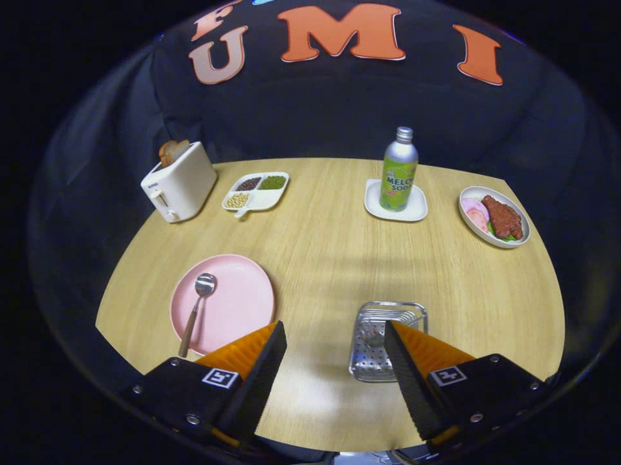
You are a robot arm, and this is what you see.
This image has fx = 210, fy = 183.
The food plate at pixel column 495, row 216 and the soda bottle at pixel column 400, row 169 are 25.9 centimeters apart.
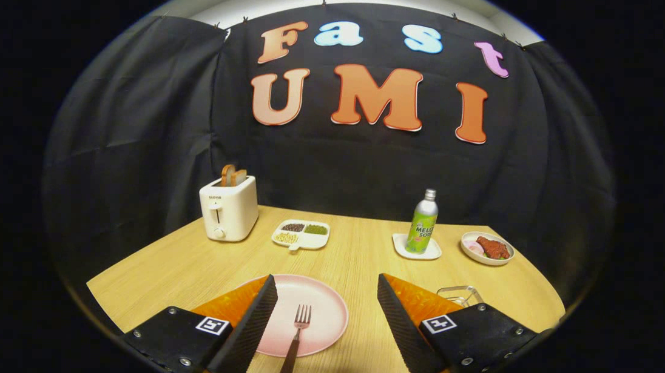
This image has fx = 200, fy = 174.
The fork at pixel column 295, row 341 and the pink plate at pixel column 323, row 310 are 8.8 centimeters apart.
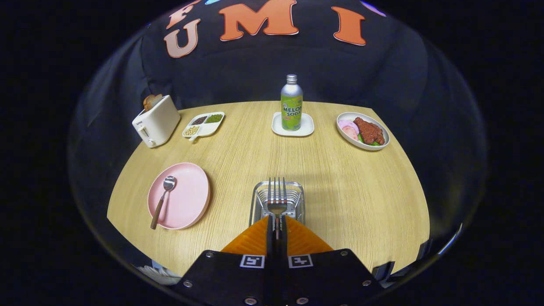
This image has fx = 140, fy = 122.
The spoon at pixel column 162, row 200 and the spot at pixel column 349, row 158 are 51.2 centimeters apart.
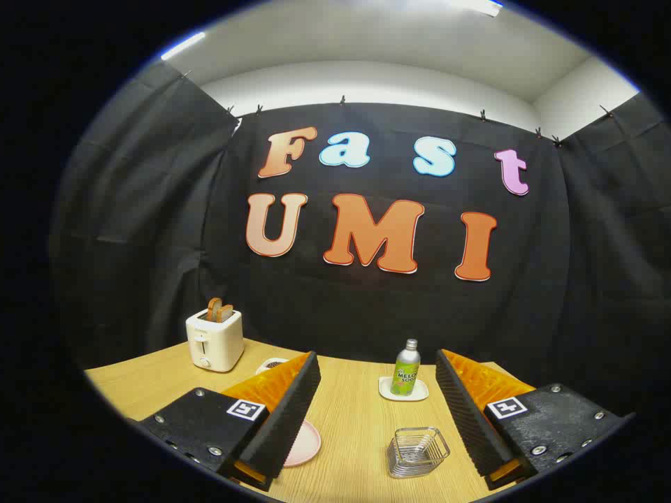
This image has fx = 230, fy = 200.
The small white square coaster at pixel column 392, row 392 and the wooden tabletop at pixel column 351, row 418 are 16.4 centimeters apart.
